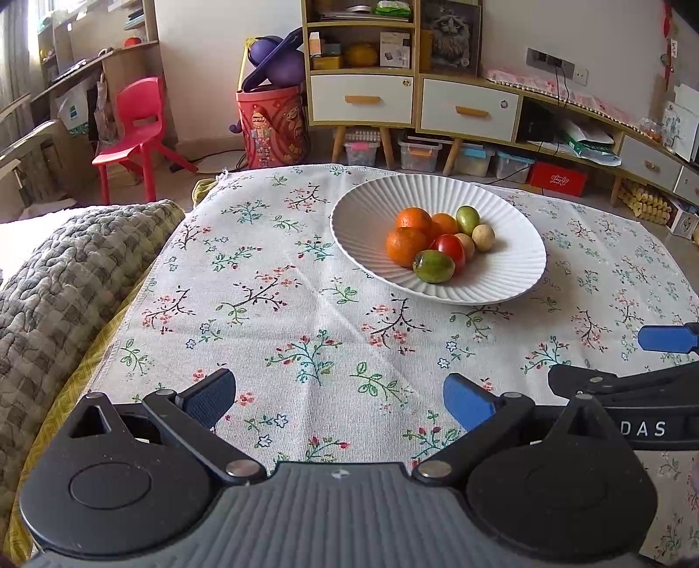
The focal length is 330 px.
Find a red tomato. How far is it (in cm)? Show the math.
Position in the image: (450, 248)
Endpoints: (439, 236), (466, 261)
Apparent size = sqrt((466 - 439)^2 + (261 - 236)^2) = 37 px
True size: about 3.2 cm
Depth = focal length * true size / apparent size = 330 * 3.2 / 37 = 28.5 cm
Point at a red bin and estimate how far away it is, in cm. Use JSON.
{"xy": [270, 127], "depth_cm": 107.3}
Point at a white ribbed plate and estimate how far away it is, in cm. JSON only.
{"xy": [515, 271], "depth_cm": 25.8}
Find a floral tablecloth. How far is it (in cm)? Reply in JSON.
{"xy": [283, 315], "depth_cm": 26.3}
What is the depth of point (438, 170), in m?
1.181
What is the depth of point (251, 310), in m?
0.267
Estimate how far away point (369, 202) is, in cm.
33.0
